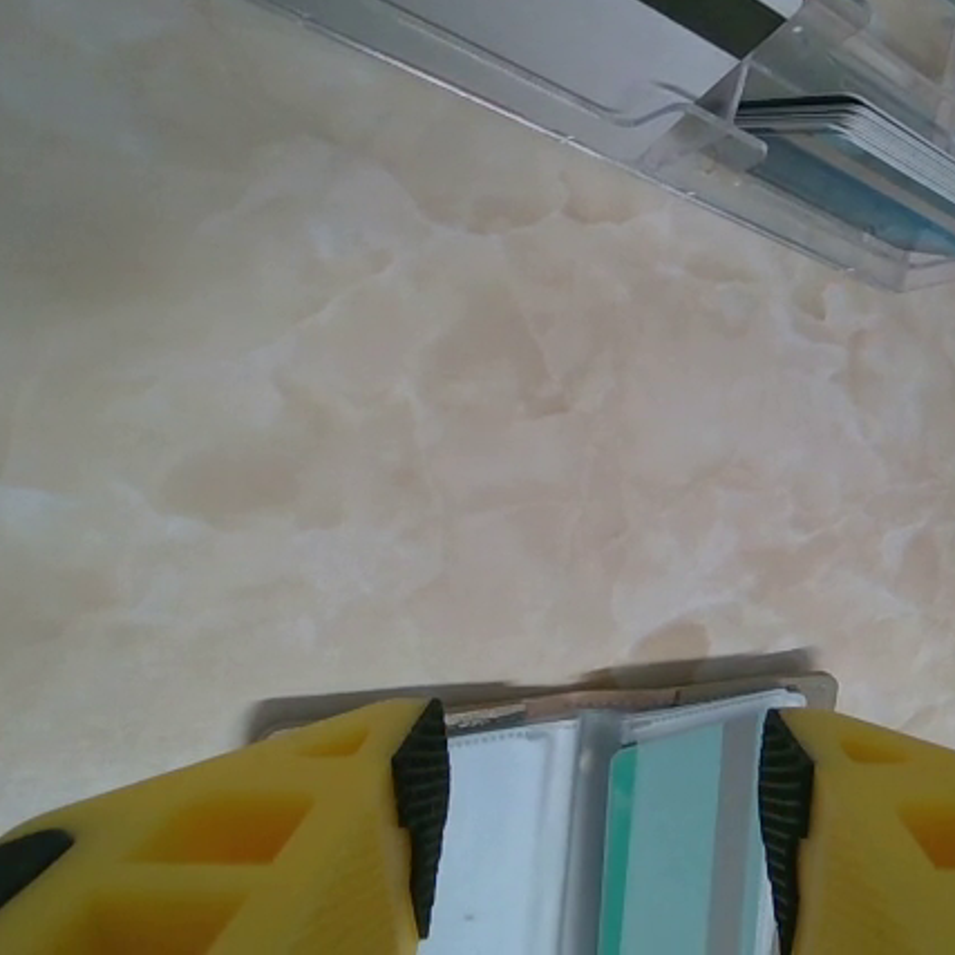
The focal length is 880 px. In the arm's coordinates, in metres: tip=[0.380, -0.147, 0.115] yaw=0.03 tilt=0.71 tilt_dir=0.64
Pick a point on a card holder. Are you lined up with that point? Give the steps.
Card holder: pixel (526, 824)
Spot straight below the gripper: (318, 567)
Error right in the image ≈ 0.043 m
Error up in the image ≈ -0.063 m
Image right, in the arm's axes = (cos(yaw), sin(yaw)) = (cos(0.03), sin(0.03)) = (1.000, 0.030)
Image up, in the arm's axes = (-sin(yaw), cos(yaw)) = (-0.030, 1.000)
Move = error right × image right + error up × image up = 0.043 × (1.000, 0.030) + (-0.063) × (-0.030, 1.000) = (0.045, -0.062) m
Target = tip + move = (0.380, -0.147) + (0.045, -0.062) = (0.425, -0.209) m
Distance to move = √(0.045² + (-0.062)²) = 0.077 m
Lined up (within 0.02 m)? 0.077 ≥ 0.02, so no
